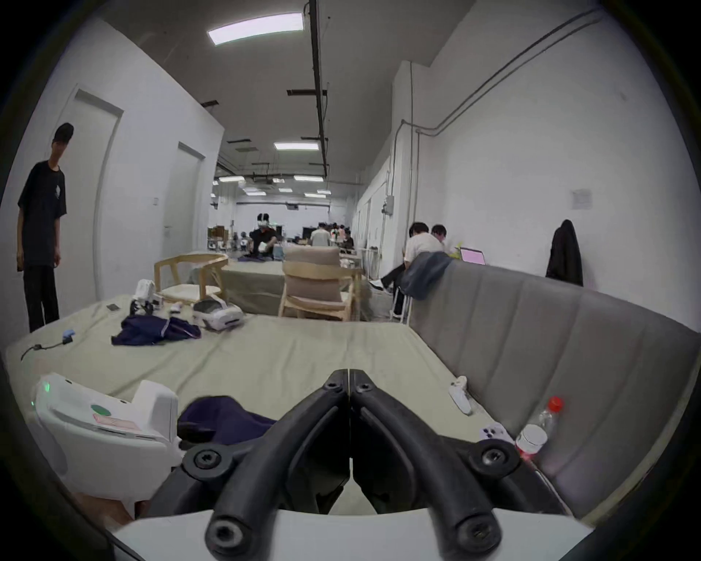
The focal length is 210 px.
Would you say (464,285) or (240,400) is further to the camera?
(464,285)

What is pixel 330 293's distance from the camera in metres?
1.399

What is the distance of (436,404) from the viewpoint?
1.519ft

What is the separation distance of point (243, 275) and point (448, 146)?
3.642 metres

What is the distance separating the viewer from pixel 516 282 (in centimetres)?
39.3

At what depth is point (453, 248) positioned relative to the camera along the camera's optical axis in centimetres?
278.3

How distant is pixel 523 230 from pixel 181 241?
4.462 metres

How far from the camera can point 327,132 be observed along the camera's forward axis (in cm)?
646.7

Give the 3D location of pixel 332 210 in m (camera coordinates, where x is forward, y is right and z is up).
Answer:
(7.641, -0.677, 2.707)

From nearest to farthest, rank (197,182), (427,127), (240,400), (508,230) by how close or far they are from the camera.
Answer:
1. (240,400)
2. (508,230)
3. (197,182)
4. (427,127)

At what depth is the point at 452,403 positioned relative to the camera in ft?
1.516

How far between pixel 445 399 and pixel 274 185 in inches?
329.67

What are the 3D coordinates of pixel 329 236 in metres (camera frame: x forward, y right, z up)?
(4.904, -0.505, 1.078)

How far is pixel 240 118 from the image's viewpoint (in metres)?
5.136

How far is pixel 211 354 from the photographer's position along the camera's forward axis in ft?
1.858

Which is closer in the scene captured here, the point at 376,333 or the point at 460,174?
the point at 376,333

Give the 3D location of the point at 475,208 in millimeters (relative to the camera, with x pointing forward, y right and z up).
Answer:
(2224, 1591, 930)

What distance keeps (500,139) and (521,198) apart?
2.719ft

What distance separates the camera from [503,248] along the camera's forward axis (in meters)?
1.768

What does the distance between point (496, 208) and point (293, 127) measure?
7518mm

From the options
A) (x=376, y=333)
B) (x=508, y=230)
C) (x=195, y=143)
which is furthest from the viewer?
(x=195, y=143)

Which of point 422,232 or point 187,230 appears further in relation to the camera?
point 187,230

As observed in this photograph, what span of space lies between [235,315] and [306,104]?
7.038 meters
